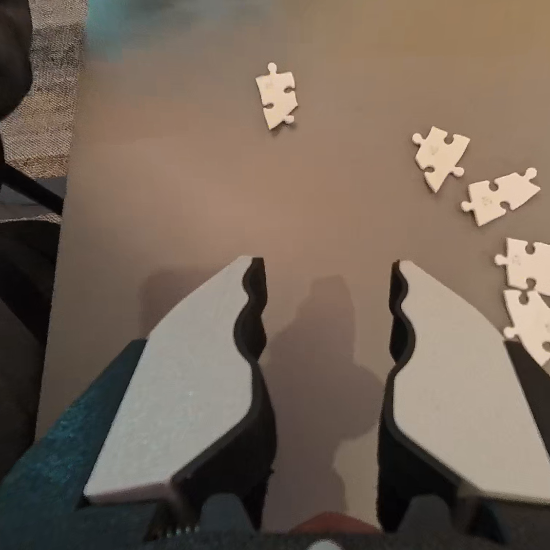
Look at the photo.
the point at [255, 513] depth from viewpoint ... 181 mm
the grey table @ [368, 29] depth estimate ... 258 mm
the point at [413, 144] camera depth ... 226 mm
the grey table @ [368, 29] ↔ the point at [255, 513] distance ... 290 mm
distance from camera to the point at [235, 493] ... 71 mm
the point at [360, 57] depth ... 253 mm
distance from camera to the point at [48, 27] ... 1344 mm
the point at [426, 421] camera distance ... 68 mm
